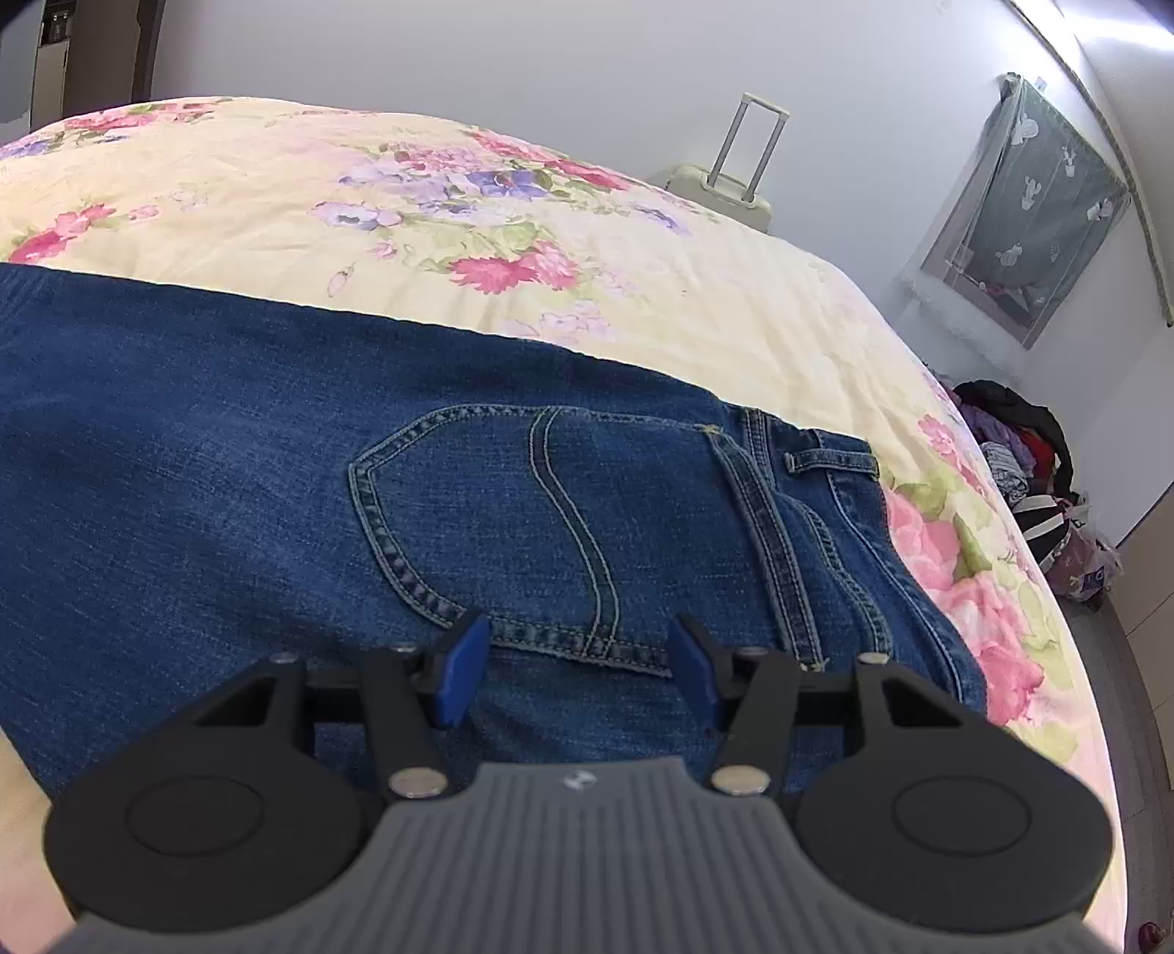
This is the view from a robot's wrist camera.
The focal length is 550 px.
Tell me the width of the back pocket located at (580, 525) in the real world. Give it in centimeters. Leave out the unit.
16.1
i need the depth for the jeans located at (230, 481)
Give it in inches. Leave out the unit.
7.5
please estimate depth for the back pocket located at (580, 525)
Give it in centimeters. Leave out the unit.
21.9
